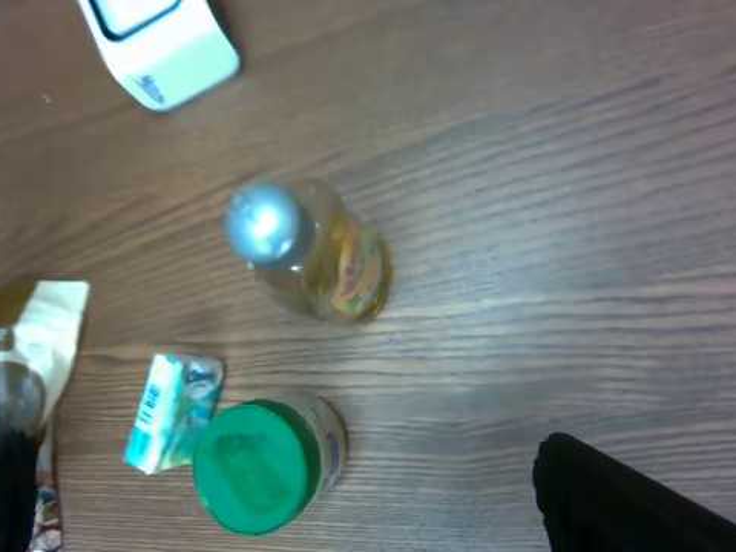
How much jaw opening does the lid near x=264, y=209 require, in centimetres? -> Around 2.7 cm, I'd say.
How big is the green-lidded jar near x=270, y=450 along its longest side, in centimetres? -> I'd say 9.4 cm.
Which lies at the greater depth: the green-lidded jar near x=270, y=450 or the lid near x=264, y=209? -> The green-lidded jar is further away.
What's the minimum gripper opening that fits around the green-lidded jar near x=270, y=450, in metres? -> Roughly 0.061 m.
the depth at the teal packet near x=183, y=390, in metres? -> I'd estimate 0.319 m.
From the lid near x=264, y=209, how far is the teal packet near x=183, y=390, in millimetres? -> ~177 mm
